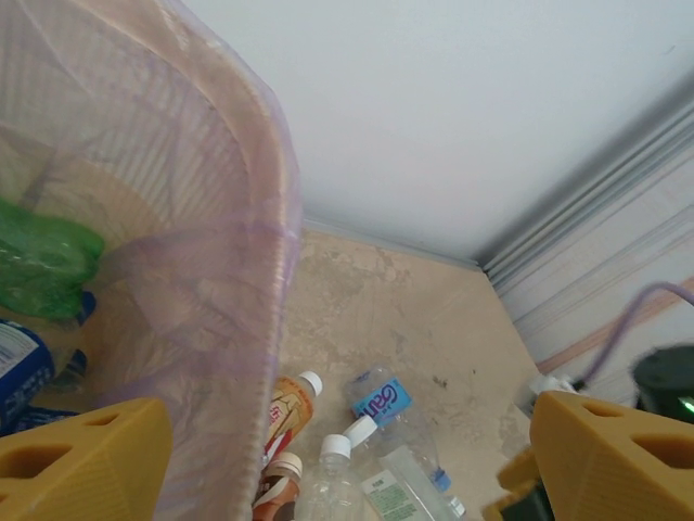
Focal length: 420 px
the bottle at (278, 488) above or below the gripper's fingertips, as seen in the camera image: Below
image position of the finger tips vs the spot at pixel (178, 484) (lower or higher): Higher
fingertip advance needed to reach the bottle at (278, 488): 17.7 cm
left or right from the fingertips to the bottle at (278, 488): Left
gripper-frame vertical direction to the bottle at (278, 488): Down
